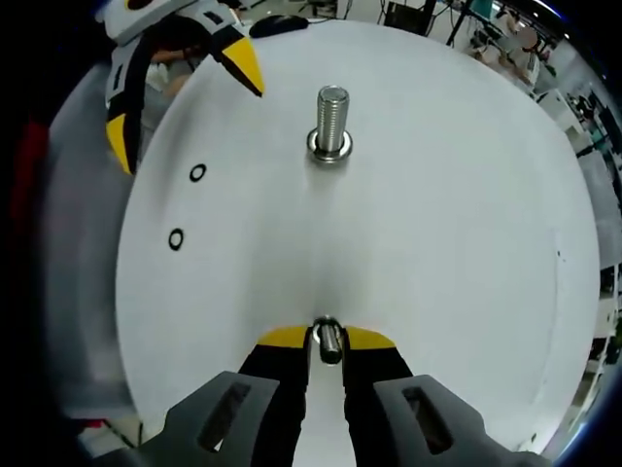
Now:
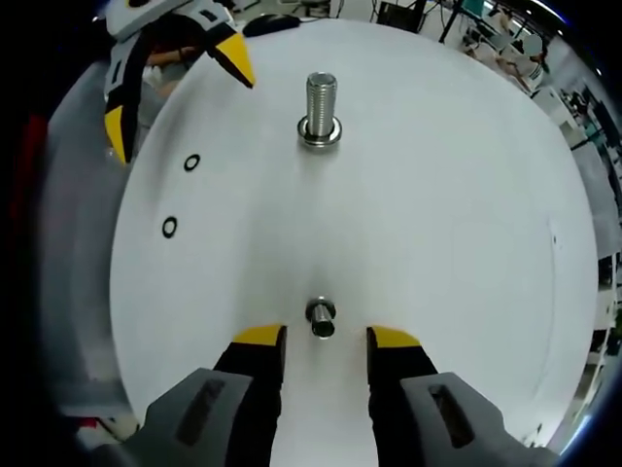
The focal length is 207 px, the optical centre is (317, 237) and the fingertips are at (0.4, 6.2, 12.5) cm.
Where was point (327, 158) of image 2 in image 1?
[336, 173]
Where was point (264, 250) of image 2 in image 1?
[272, 264]
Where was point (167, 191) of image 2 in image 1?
[173, 202]
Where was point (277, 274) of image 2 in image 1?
[285, 287]
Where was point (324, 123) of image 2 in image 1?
[334, 138]
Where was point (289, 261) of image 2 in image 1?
[296, 274]
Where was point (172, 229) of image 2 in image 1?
[179, 242]
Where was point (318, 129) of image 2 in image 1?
[328, 145]
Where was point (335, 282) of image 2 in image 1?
[341, 293]
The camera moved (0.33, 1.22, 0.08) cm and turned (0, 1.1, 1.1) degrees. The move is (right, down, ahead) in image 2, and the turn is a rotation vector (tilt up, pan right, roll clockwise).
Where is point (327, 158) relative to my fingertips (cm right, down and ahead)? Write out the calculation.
In image 1: (336, 173)
Lens distortion: too large to triangulate
Estimated depth ≈ 15.9 cm
Right of the camera ≈ 0.7 cm
Down from the camera ≈ -6.5 cm
Offset = (right, down, depth) − fingertips = (0.7, -6.5, 15.9) − (0.4, 6.2, 12.5) = (0.3, -12.7, 3.4) cm
If I closed now, would that point be between the fingertips? no
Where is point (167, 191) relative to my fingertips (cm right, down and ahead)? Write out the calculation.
In image 1: (173, 202)
Lens distortion: too large to triangulate
Estimated depth ≈ 15.3 cm
Right of the camera ≈ -14.1 cm
Down from the camera ≈ -4.4 cm
Offset = (right, down, depth) − fingertips = (-14.1, -4.4, 15.3) − (0.4, 6.2, 12.5) = (-14.5, -10.6, 2.8) cm
If I closed now, would that point be between the fingertips? no
